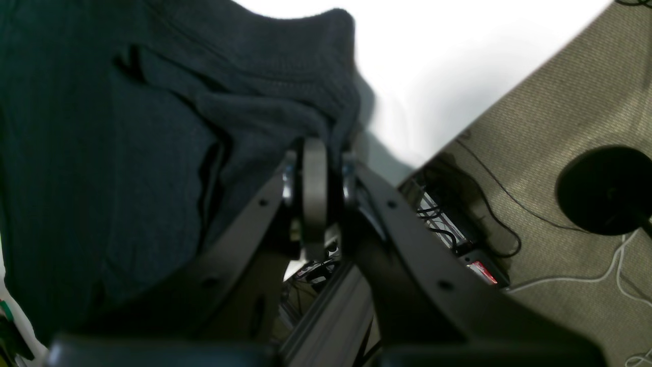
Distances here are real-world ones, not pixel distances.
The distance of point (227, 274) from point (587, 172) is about 87.0 cm.
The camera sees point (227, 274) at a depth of 5.9 cm.
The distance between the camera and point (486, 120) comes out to 72.4 cm.
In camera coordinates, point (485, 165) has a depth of 75.6 cm.
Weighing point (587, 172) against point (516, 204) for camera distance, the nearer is point (587, 172).
